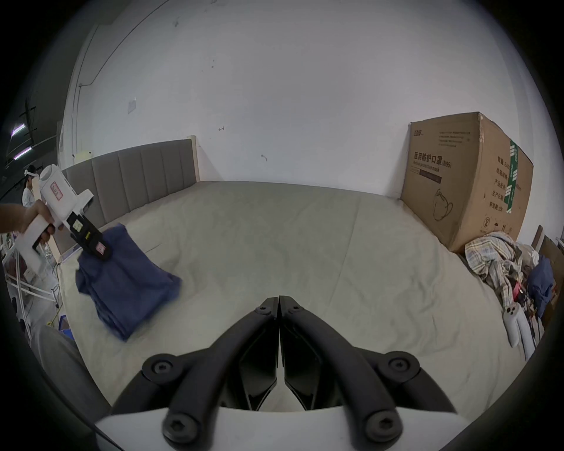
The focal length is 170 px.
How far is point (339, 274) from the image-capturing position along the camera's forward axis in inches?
13.20

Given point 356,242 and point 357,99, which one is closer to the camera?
point 356,242

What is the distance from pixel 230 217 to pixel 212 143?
2.774ft

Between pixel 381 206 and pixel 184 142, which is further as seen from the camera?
pixel 184 142

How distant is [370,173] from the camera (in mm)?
910

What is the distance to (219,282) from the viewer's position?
0.311 metres

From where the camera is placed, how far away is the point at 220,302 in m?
0.266

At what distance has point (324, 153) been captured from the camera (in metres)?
0.936

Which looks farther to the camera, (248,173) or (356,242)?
(248,173)

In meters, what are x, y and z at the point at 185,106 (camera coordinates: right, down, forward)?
(-0.791, -0.977, 0.985)

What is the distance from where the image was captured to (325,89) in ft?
2.463

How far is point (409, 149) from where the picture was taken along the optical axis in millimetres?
737

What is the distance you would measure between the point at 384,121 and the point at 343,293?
99.9cm

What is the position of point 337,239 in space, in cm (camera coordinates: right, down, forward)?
(15.8, 3.9, 45.5)

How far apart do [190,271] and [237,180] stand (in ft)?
3.148

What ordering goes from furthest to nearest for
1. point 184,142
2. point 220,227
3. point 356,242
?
point 184,142, point 220,227, point 356,242

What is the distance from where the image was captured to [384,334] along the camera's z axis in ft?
0.657

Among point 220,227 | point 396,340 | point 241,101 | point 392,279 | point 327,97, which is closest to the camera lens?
point 396,340

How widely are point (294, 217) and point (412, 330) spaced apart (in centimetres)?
48.4

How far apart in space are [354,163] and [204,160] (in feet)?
3.568

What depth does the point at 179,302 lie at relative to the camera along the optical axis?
25.3 centimetres

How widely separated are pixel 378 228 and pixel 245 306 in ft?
1.597

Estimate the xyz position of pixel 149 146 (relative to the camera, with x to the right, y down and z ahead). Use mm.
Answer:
(-804, -483, 726)
